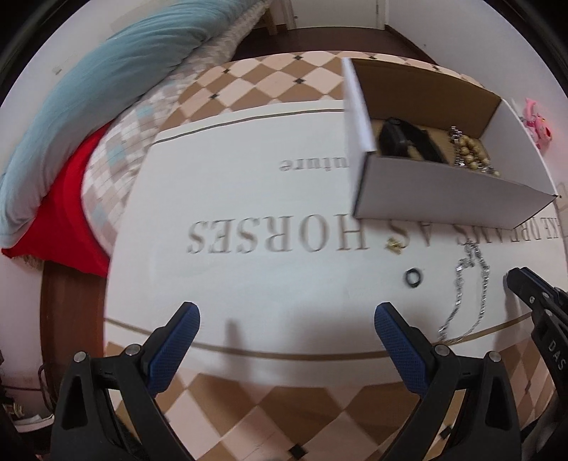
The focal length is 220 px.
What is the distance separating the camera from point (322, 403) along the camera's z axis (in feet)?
0.382

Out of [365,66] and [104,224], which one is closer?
[365,66]

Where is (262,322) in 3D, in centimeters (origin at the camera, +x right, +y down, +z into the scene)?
(-1.6, 5.6, 14.3)

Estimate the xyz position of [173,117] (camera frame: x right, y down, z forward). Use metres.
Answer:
(-0.164, -0.181, 0.251)

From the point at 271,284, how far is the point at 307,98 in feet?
0.685

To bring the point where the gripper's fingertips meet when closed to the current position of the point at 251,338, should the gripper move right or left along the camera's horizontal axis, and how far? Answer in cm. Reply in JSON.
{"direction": "left", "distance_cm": 2.3}

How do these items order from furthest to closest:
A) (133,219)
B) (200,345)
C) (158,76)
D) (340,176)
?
1. (158,76)
2. (133,219)
3. (340,176)
4. (200,345)

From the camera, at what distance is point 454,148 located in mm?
159

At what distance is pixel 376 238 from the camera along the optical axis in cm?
14.9

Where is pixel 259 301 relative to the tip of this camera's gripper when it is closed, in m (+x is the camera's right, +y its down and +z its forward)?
(-0.018, 0.008, 0.017)

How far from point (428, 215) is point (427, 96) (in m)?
0.123

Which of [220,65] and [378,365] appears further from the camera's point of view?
[220,65]

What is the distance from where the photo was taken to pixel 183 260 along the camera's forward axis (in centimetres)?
16.9

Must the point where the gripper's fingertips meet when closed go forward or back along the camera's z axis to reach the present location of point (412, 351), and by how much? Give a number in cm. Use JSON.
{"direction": "back", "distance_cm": 6.4}

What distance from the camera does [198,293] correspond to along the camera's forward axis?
0.157m

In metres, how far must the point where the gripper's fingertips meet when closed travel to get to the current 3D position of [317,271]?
0.031

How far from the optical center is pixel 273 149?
7.54 inches

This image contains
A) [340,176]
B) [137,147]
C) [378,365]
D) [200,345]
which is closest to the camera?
[378,365]

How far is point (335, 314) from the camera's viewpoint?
0.448ft

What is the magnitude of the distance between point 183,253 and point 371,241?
0.495 feet

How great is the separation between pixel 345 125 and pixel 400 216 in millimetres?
111

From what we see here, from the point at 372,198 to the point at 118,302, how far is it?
0.802 feet

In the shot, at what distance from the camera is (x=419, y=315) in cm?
12.5

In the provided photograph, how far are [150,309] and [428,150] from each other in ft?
0.935

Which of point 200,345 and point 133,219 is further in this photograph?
point 133,219

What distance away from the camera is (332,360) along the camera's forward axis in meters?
0.126

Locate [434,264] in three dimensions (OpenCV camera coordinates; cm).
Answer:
(11.1, 1.8, 13.4)
